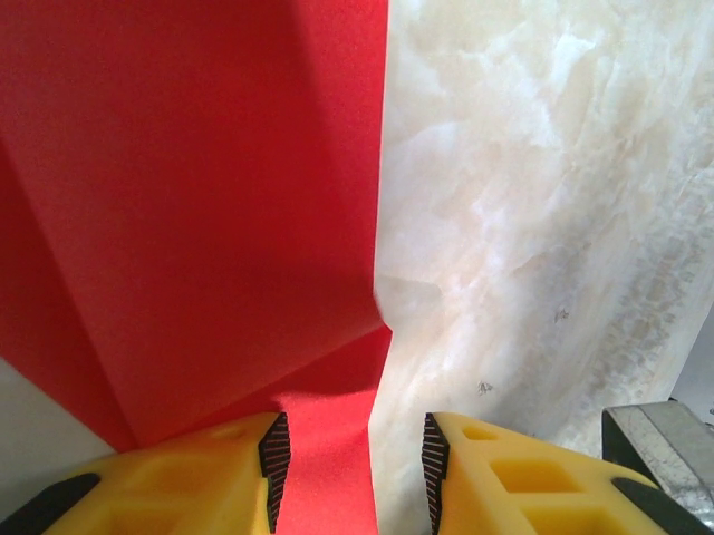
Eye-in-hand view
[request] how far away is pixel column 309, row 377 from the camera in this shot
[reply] about 9.3 cm
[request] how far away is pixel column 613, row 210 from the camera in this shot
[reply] about 18.0 cm
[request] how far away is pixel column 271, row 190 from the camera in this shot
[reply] about 7.3 cm
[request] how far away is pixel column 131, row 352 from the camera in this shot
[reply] about 6.7 cm
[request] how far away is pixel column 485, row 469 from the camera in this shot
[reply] about 6.6 cm
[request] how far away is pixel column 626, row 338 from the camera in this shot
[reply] about 27.5 cm
